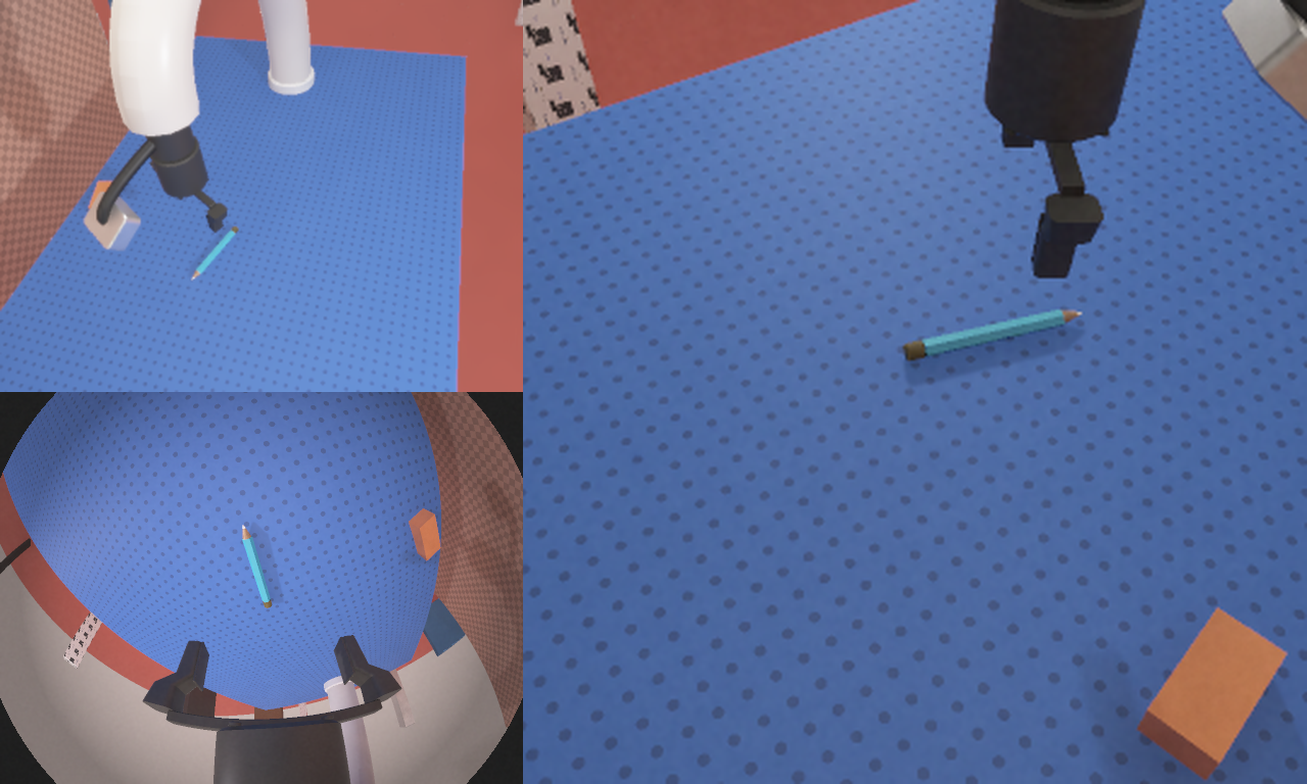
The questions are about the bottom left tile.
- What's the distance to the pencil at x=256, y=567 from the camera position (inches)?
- 7 inches
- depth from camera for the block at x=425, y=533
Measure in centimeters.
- 13 centimeters
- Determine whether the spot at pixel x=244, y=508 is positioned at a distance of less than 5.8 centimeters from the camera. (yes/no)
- No
